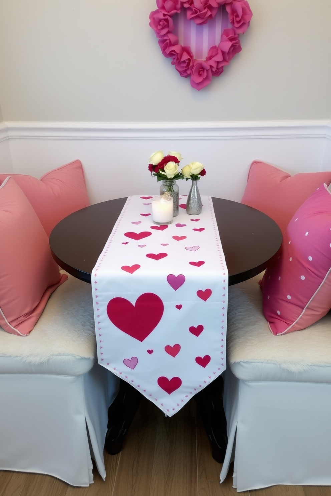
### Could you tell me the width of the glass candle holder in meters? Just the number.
0.07

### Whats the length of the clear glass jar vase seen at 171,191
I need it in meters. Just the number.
0.13

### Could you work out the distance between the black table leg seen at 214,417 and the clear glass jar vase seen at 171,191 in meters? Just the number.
0.84

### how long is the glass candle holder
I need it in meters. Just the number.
0.11

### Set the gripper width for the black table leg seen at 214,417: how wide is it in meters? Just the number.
0.08

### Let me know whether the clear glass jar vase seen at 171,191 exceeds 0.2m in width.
nope

